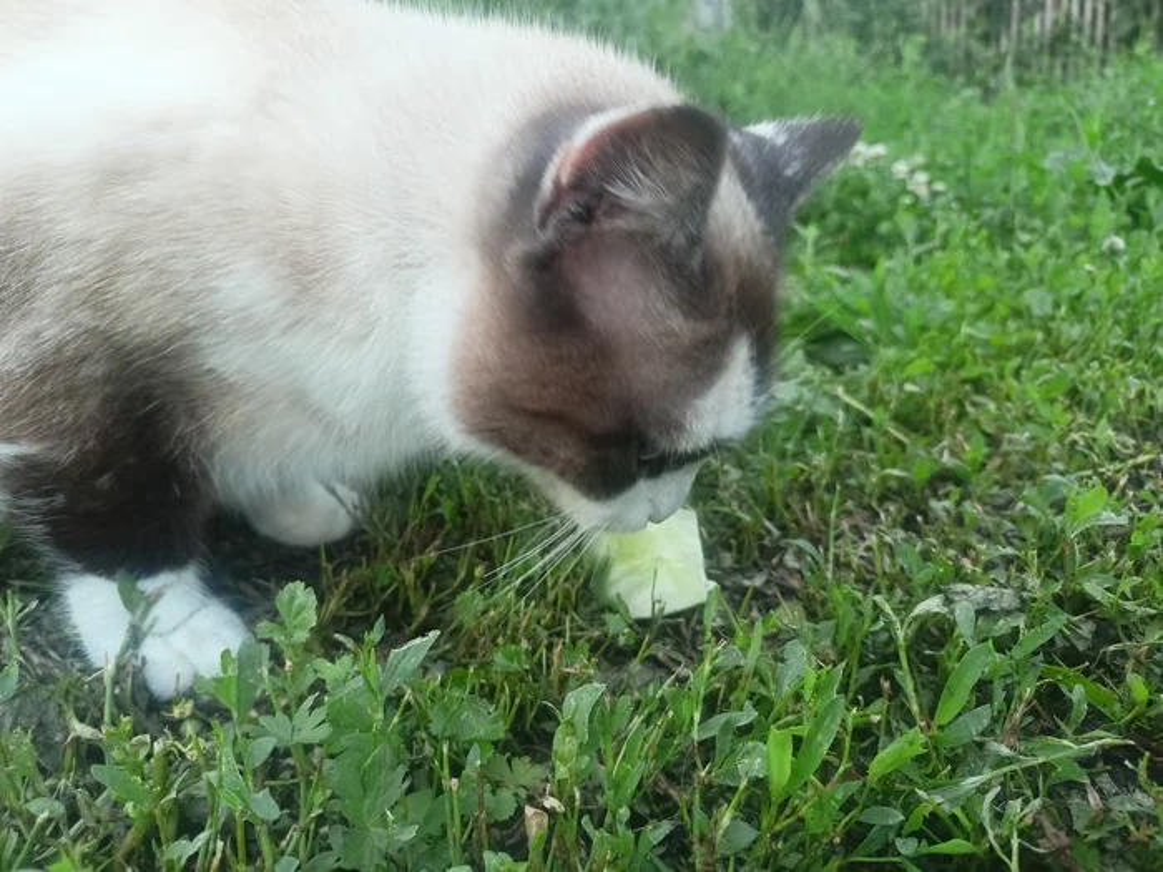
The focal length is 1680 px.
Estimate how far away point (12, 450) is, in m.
0.390
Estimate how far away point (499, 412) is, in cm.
38.8
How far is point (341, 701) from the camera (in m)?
0.338
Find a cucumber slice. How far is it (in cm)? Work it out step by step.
Pixel: (655, 567)
Edges: (595, 583), (701, 553)
Size in pixels = √((701 - 595)² + (583 - 553)²) = 110 px
True size ≈ 2.8 cm
Depth = focal length · true size / size in pixels = 1680 · 2.8 / 110 = 42.8 cm
